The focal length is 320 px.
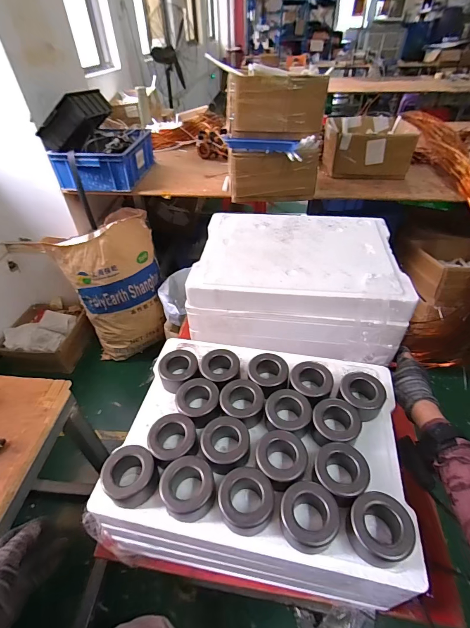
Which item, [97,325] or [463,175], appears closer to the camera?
[463,175]

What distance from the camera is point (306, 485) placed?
35.6 centimetres

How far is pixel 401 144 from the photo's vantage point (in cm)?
120.9

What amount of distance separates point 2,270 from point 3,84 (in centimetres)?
77.8

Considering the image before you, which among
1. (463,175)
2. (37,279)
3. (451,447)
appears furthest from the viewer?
(37,279)

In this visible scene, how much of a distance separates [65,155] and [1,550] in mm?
1230

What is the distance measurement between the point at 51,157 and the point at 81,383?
100.0 cm

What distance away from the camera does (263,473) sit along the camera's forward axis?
37.0cm

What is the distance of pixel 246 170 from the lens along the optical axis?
1.100 meters

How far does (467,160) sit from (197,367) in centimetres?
141.8

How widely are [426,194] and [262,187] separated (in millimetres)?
626

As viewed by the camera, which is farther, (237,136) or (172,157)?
(172,157)

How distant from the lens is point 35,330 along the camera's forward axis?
58.90 inches

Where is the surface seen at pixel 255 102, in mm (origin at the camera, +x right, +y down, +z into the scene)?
(65, -659, 987)

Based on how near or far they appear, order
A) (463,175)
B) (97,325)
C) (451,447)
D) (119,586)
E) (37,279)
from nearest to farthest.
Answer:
(451,447)
(119,586)
(463,175)
(97,325)
(37,279)

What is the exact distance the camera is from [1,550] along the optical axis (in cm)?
37.3

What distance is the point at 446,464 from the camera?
0.417 metres

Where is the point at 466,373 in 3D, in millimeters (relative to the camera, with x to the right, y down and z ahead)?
(1063, 272, 1451)

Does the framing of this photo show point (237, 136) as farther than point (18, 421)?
Yes

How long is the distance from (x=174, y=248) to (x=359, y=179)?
121.0 cm

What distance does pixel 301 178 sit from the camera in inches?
43.09

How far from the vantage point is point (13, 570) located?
0.361 m

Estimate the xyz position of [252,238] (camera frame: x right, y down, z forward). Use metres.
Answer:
(0.035, -0.155, 0.647)
